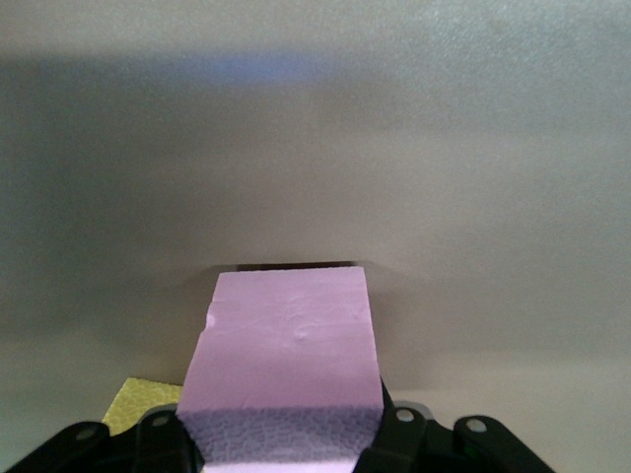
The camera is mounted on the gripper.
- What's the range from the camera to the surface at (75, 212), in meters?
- 0.158 m.
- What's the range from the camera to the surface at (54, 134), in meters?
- 0.144 m.
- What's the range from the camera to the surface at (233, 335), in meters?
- 0.128 m.
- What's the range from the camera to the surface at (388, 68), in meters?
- 0.129 m.
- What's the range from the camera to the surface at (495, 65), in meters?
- 0.127 m.
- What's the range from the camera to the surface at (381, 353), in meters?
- 0.186 m.
